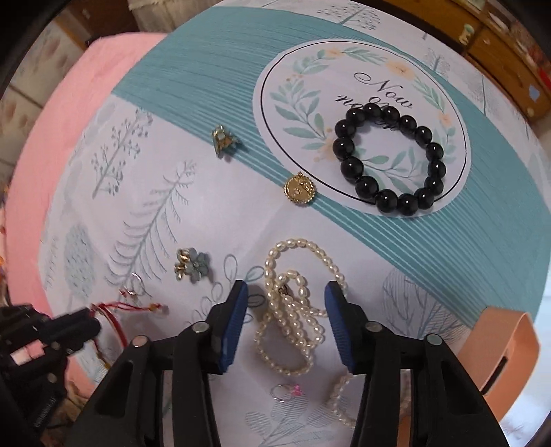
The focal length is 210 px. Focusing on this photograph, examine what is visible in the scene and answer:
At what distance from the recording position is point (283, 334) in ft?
0.41

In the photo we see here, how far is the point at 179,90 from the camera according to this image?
15.3cm

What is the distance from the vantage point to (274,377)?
0.399 feet

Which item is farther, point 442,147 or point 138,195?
point 138,195

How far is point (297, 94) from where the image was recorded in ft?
0.47

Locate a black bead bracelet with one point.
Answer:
(389, 158)

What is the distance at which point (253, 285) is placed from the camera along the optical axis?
12.9 centimetres

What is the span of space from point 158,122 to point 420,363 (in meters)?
0.25

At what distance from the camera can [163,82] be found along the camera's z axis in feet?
0.52

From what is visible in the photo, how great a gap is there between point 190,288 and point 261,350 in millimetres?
64

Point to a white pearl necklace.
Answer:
(293, 309)

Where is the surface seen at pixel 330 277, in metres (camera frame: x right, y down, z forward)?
(0.028, 0.026, 0.127)

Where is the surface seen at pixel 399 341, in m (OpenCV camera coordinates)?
(0.045, 0.041, 0.066)

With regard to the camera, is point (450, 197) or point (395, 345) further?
point (450, 197)

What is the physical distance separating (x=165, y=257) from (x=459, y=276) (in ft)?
0.73

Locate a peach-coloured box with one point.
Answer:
[499,347]

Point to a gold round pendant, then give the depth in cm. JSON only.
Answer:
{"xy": [299, 189], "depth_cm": 12.9}

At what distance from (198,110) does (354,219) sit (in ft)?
0.51

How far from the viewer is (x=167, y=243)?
136 millimetres

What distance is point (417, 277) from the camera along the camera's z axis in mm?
123
